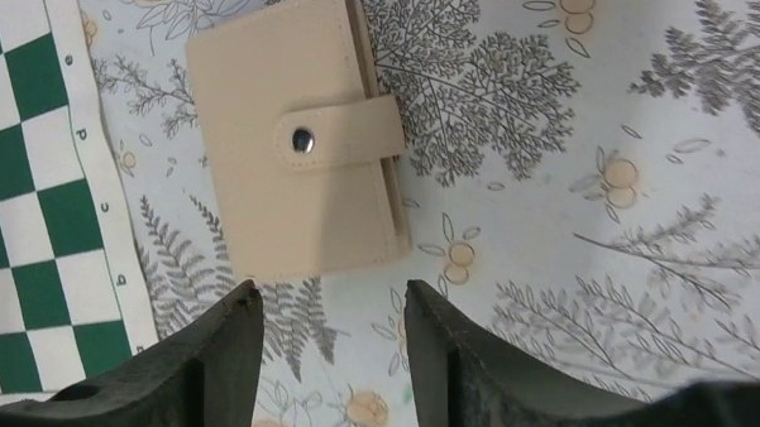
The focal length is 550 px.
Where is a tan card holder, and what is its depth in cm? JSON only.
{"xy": [302, 137], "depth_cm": 20.4}
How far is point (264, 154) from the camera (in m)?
0.213
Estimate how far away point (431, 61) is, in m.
0.200
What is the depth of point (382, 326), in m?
0.224
